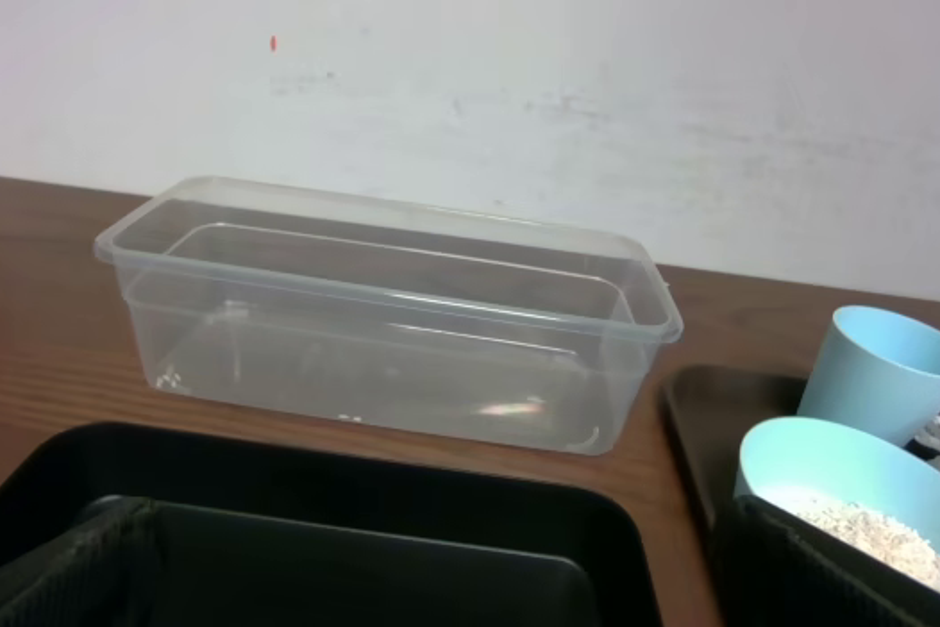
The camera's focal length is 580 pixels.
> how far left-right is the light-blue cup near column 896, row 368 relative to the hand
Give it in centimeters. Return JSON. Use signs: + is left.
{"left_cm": -24.8}
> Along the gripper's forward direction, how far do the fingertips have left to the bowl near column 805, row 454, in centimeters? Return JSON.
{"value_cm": 20.3}
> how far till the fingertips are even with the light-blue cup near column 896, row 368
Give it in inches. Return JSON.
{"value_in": 8.0}
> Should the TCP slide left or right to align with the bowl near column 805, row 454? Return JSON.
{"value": "right"}
